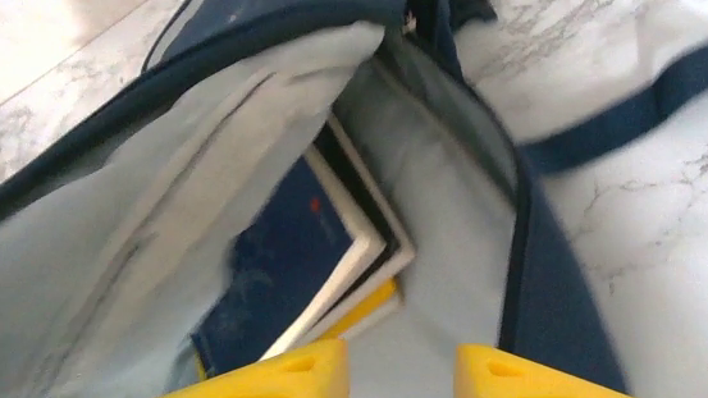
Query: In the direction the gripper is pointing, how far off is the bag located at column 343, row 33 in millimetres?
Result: 127mm
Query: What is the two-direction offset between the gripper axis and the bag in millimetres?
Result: 23mm left / 40mm up
